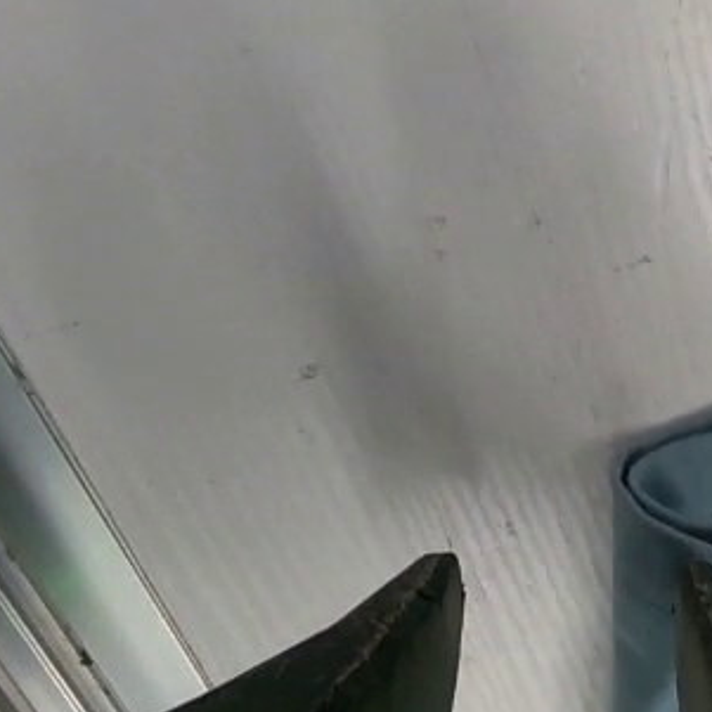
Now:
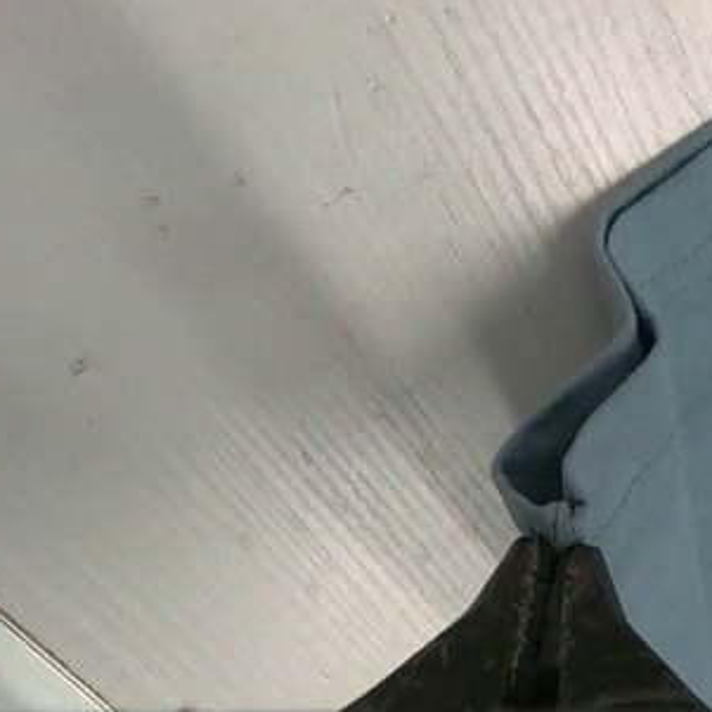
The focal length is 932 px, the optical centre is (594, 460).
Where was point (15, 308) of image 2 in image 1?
[264, 296]
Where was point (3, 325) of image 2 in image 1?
[247, 310]
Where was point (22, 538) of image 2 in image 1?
[198, 528]
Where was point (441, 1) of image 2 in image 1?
out of view
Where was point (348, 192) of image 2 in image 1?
[646, 262]
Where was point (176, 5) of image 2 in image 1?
[529, 21]
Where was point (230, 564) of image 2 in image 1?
hidden
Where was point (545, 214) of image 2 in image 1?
out of view
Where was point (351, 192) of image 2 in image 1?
[649, 263]
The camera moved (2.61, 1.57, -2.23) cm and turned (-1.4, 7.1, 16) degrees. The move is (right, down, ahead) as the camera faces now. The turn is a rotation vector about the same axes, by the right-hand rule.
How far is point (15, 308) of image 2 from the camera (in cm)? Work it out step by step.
Match in image 1: (264, 296)
Lens distortion: too large to triangulate
Estimated depth ≈ 16.7 cm
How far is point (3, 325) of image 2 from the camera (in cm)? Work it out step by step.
Match in image 1: (247, 310)
Lens distortion: too large to triangulate
Estimated depth ≈ 16.8 cm
